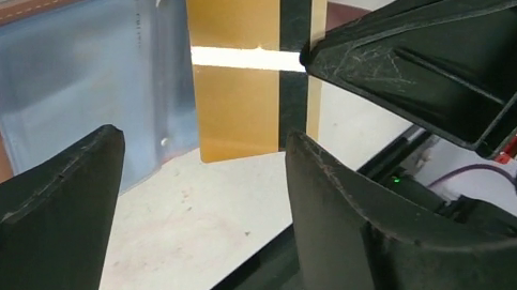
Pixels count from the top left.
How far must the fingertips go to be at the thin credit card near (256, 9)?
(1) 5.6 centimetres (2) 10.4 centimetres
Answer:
1
